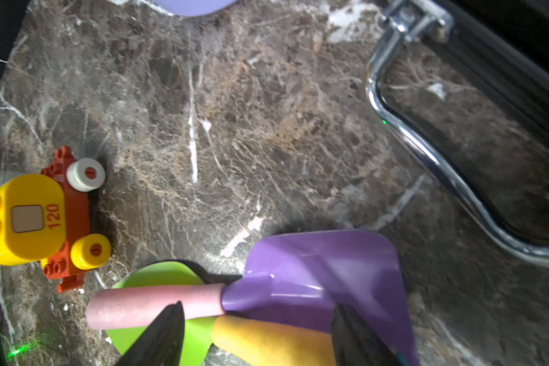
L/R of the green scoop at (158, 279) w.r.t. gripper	left
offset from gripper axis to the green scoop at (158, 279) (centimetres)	left 7, down 6
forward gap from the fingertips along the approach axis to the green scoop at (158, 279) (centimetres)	7
